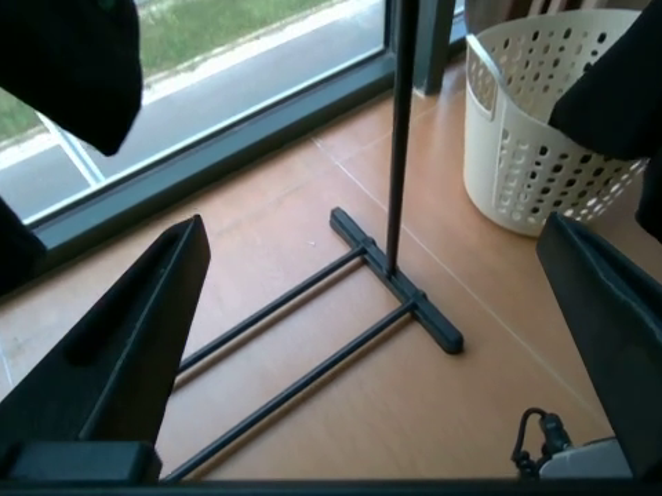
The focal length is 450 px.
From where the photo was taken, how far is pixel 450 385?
31.12 inches

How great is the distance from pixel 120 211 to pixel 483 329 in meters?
0.790

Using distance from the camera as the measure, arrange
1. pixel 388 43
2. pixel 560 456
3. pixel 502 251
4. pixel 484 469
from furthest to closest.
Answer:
1. pixel 388 43
2. pixel 502 251
3. pixel 484 469
4. pixel 560 456

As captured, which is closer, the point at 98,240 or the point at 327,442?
the point at 327,442

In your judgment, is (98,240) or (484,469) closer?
(484,469)

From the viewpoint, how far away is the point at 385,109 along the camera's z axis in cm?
120.5

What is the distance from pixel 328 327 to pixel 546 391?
0.405 meters

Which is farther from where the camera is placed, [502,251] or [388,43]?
[388,43]

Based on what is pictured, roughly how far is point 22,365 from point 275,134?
71.1cm

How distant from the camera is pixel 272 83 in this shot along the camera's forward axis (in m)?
1.150

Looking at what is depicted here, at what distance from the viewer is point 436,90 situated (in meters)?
1.214

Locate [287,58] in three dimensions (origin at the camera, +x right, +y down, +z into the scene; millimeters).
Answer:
(-111, -489, 1159)

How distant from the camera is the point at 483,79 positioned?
2.638ft

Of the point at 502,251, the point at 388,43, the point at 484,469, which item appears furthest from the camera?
the point at 388,43

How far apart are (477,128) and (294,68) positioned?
55.0 centimetres

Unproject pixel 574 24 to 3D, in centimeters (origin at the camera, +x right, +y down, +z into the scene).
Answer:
(47.9, -44.1, 86.1)

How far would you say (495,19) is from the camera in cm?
113.3

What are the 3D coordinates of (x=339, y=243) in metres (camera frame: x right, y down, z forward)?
(0.020, -0.010, 0.956)

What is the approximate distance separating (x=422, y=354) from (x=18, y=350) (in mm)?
752

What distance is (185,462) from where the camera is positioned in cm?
73.1

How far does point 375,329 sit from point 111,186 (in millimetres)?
677

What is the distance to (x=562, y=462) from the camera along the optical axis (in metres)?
0.509

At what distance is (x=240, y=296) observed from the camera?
0.891m
